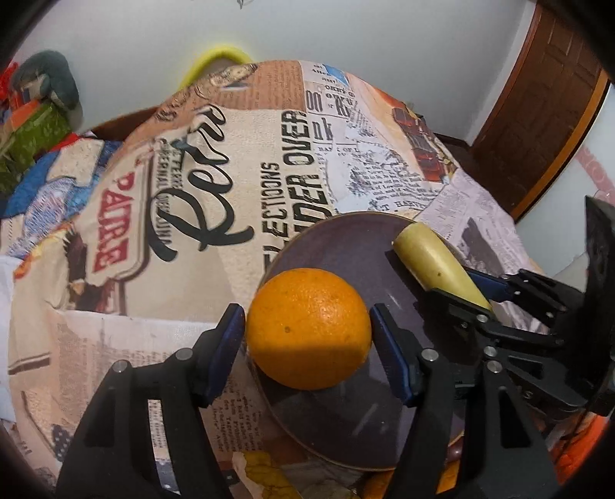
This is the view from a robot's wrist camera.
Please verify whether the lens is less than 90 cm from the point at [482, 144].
No.
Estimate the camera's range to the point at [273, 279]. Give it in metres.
0.115 m.
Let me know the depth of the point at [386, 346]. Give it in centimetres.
8.7 cm.
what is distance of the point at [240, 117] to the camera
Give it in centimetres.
30.9 cm.
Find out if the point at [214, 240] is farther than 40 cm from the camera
No.
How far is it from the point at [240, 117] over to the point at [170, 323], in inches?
12.1 in.
